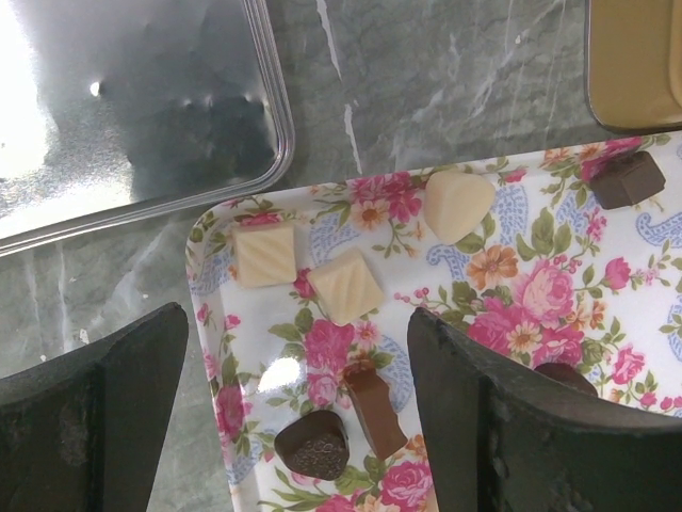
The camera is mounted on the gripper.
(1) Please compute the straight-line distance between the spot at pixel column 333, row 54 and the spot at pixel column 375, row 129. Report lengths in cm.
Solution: about 3.6 centimetres
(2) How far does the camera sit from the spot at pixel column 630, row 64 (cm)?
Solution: about 19.6 centimetres
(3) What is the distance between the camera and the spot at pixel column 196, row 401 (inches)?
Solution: about 8.2 inches
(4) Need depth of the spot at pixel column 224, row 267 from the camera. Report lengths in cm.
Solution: about 20.0 centimetres
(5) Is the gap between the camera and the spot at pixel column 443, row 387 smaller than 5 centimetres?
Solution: no
